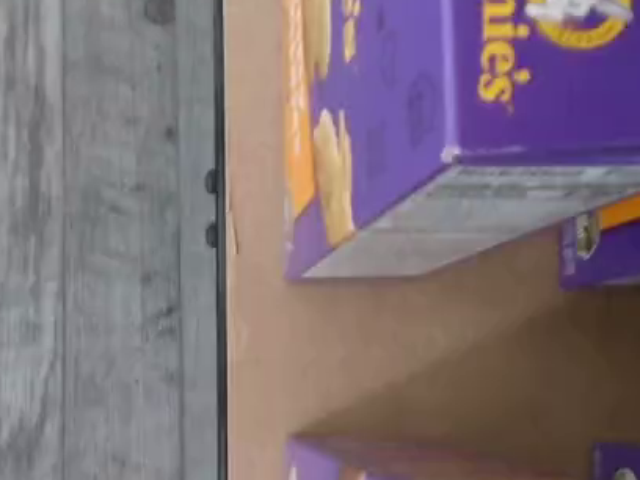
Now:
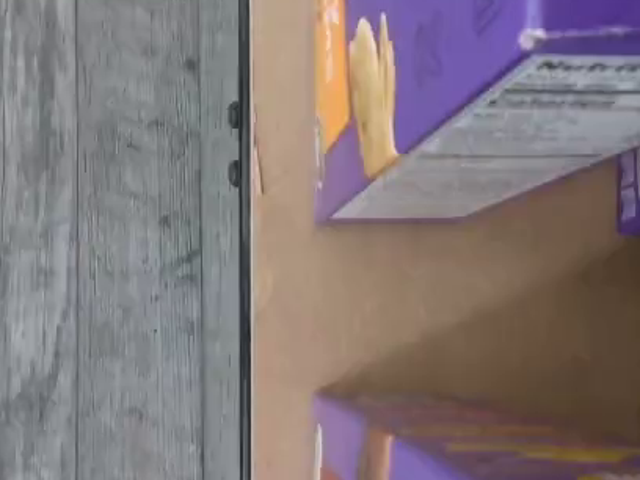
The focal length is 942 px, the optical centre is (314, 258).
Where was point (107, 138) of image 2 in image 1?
[92, 202]
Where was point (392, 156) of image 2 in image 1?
[351, 229]
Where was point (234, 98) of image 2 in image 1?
[211, 166]
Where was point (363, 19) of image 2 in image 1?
[325, 110]
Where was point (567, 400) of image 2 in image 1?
[517, 441]
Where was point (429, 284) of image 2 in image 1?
[390, 336]
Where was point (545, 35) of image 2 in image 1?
[460, 152]
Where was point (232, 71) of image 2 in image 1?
[209, 139]
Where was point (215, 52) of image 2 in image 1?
[192, 122]
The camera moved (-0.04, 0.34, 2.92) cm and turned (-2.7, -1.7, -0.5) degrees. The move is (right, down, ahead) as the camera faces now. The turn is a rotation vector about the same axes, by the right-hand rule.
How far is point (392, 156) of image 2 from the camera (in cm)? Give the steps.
Same point in image 1: (351, 229)
Lens distortion: small
Corrected for the turn = (351, 229) rotated by (2.7, 1.7, 0.5) degrees = (380, 185)
Disparity in y = 185 - 156 = 29 px
Pixels from centre = 185 - 258 = -73 px
Depth = (focal length × move down - pixels from centre × move ahead) / disparity = (942 × 0.34 - (-73) × 2.92) / 29 = (320.28 - (-213.16)) / 29 = 533.44 / 29 = 18.4 cm
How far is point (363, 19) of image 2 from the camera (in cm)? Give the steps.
Same point in image 1: (325, 110)
Lens distortion: small
Corrected for the turn = (325, 110) rotated by (2.7, 1.7, 0.5) degrees = (355, 64)
Disparity in y = 64 - 19 = 45 px
Pixels from centre = 64 - 258 = -194 px
Depth = (focal length × move down - pixels from centre × move ahead) / disparity = (942 × 0.34 - (-194) × 2.92) / 45 = (320.28 - (-566.48)) / 45 = 886.76 / 45 = 19.7 cm
